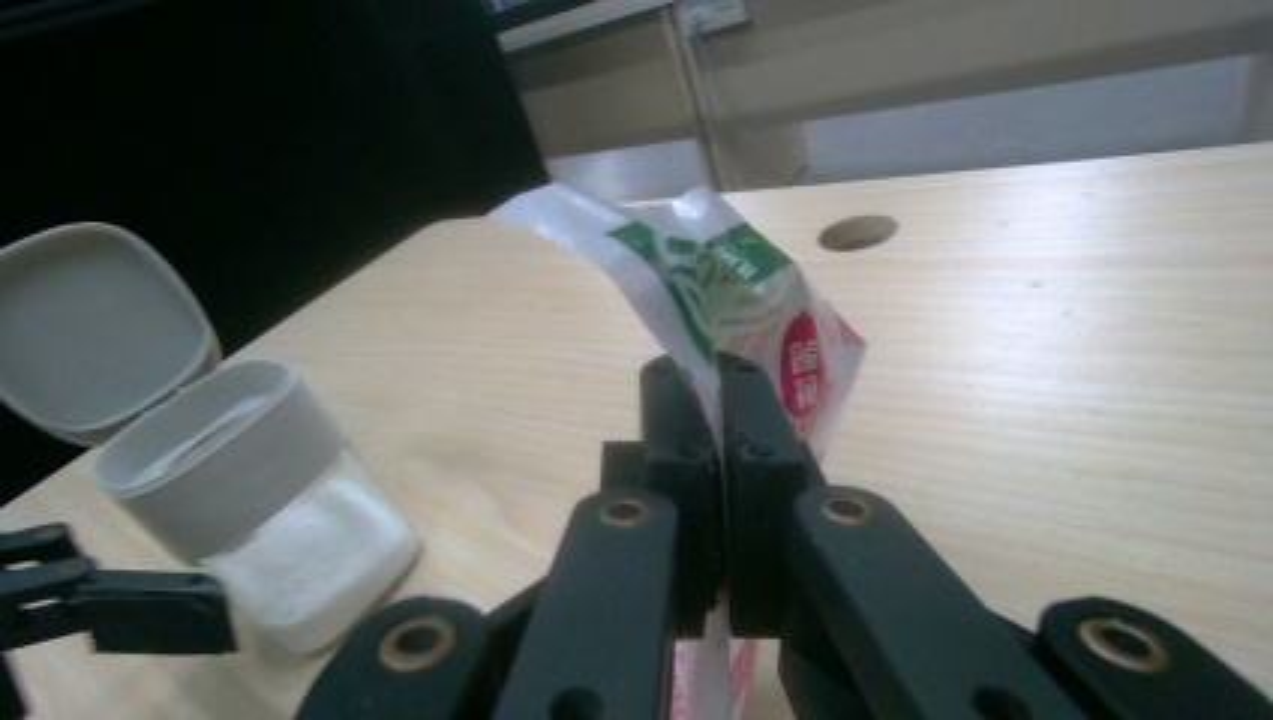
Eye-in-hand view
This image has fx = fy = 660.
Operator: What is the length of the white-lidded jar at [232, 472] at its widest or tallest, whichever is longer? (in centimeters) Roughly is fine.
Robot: 12 cm
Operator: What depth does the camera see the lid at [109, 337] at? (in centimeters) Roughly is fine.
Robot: 27 cm
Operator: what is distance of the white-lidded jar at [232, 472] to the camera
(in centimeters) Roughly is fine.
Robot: 23 cm
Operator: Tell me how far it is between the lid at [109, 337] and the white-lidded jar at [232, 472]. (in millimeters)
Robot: 97 mm
